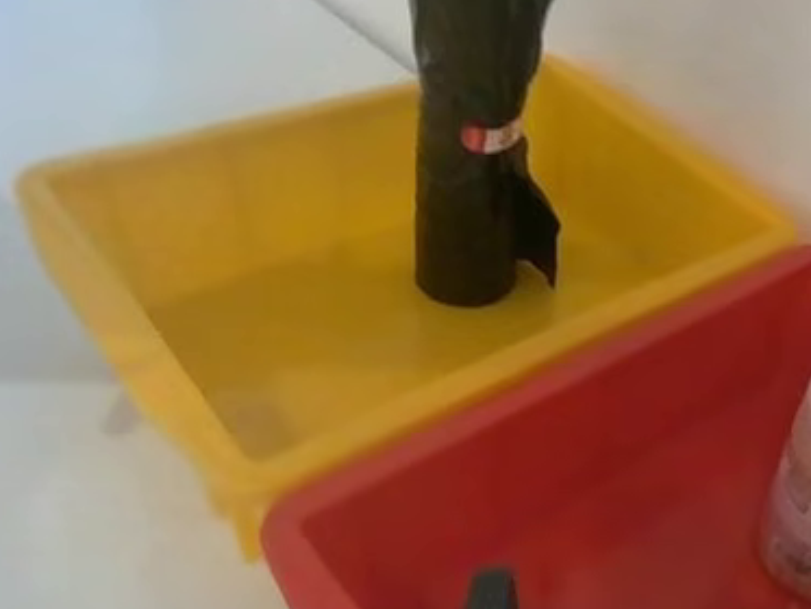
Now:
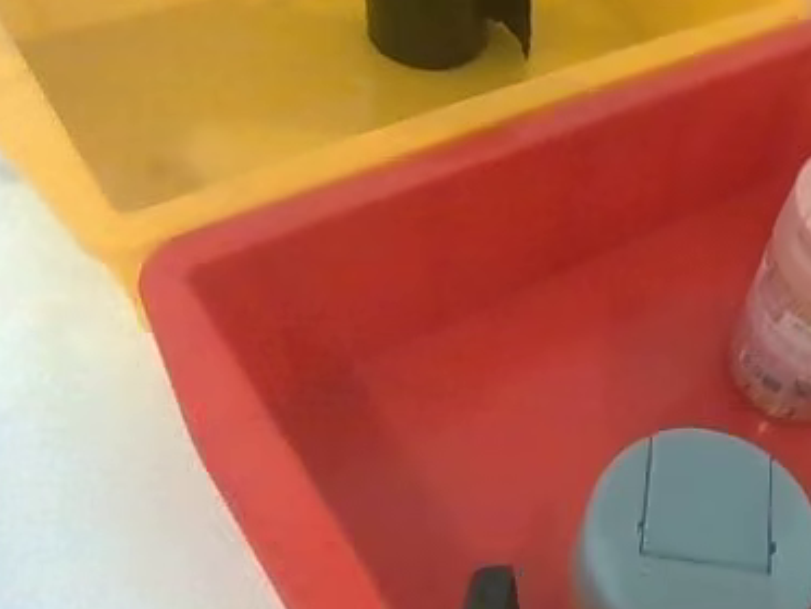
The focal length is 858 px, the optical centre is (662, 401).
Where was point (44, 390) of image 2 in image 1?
out of view
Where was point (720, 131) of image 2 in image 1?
[733, 344]
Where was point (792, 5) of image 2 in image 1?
[778, 233]
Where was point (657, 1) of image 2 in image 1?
[662, 235]
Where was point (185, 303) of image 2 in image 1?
[305, 541]
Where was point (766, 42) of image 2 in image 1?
[765, 269]
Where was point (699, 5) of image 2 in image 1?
[699, 237]
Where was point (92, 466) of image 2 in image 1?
out of view
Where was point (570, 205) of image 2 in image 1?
[611, 420]
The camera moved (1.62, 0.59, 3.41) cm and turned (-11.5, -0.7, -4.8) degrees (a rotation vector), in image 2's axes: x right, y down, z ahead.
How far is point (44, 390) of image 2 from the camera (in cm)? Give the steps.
Same point in image 1: out of view, so can't triangulate
Estimated depth ≈ 24.5 cm
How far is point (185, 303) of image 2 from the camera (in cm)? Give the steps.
Same point in image 1: (305, 541)
Lens distortion: small
Without the rotation = (305, 541) rotated by (11.5, 0.7, 4.8) degrees = (317, 338)
Shift in x = 317 - 185 = 132 px
Pixels from centre = 317 - 662 = -345 px
Depth = (focal length × move right - pixels from centre × move ahead) / shift = (858 × 1.62 - (-345) × 3.41) / 132 = (1389.96 - (-1176.45)) / 132 = 2566.41 / 132 = 19.4 cm
